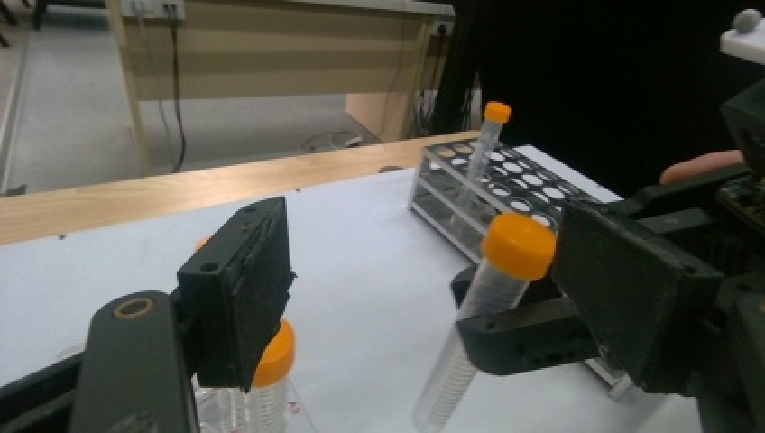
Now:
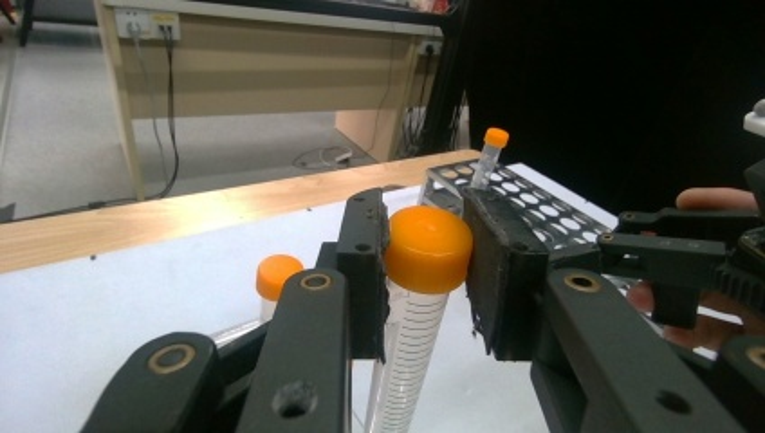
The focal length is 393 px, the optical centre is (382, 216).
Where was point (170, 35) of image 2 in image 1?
[174, 14]
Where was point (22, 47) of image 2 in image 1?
[36, 30]
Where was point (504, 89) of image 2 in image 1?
[518, 70]
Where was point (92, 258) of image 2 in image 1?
[61, 238]
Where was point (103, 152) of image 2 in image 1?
[113, 135]
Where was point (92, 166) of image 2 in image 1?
[102, 149]
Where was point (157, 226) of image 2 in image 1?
[137, 205]
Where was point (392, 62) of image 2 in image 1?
[403, 43]
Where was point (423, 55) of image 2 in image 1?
[435, 35]
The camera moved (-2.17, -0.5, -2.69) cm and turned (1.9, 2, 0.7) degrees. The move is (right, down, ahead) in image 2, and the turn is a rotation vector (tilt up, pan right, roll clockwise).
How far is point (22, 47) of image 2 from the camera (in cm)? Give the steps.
Same point in image 1: (36, 30)
Lens distortion: small
Without the rotation = (36, 30) rotated by (-1.9, -2, -0.7) degrees = (14, 44)
Disparity in x = 14 - 22 = -8 px, too small to triangulate
Depth ≈ 273.8 cm
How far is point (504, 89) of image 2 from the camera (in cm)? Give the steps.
Same point in image 1: (518, 70)
Lens distortion: small
Without the rotation = (518, 70) rotated by (-1.9, -2, -0.7) degrees = (500, 85)
Disparity in x = 500 - 504 = -4 px, too small to triangulate
Depth ≈ 138.5 cm
